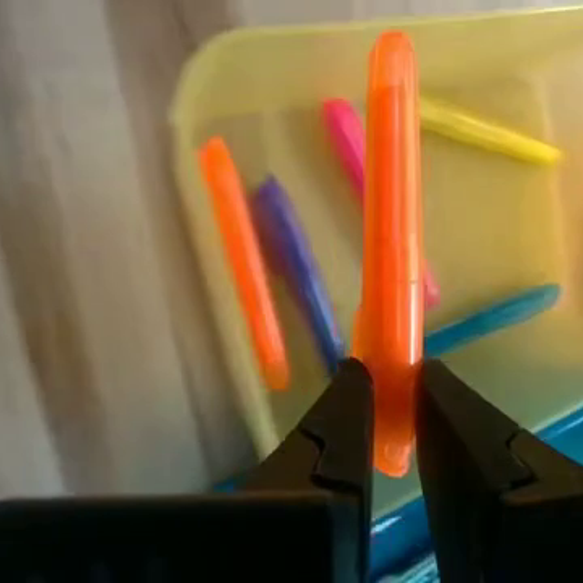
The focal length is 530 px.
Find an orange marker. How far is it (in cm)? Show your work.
Location: (394, 243)
Opposite edges: (363, 253), (423, 255)
Span in pixels = √((423 − 363)² + (255 − 253)²) = 60 px
True span ≈ 1.1 cm
Distance = focal length × true span ÷ span in pixels = 530 × 1.1 ÷ 60 = 9.7 cm
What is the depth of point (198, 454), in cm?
19.0
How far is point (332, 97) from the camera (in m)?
0.195
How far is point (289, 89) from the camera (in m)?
0.187
